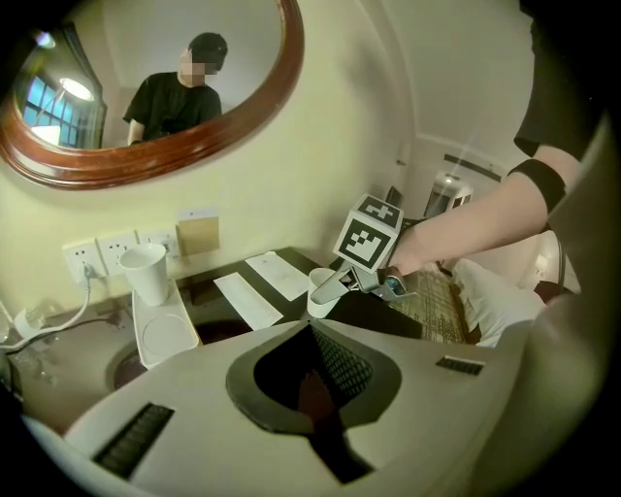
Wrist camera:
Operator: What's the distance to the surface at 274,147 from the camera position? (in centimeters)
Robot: Its depth is about 38.4 cm.
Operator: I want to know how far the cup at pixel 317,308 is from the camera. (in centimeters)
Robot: About 29.2 cm.
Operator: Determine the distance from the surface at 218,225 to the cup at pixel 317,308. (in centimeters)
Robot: Somewhere around 32.7 cm.
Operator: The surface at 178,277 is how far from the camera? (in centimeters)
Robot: Close to 30.4 cm.
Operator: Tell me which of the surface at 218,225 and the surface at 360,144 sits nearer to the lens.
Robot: The nearer one is the surface at 218,225.
